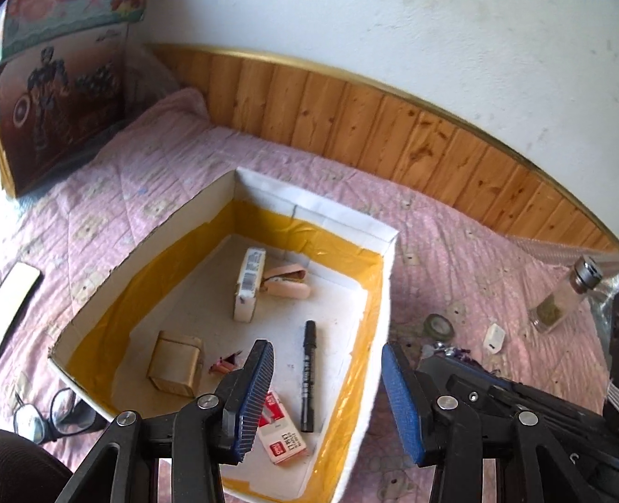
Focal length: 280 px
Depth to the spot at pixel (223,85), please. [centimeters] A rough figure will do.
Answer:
64 centimeters
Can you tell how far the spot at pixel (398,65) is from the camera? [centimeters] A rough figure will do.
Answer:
51 centimeters
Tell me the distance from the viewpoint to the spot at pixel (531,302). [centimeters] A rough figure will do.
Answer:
49 centimeters
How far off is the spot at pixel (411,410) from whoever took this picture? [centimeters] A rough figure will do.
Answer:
7 centimeters
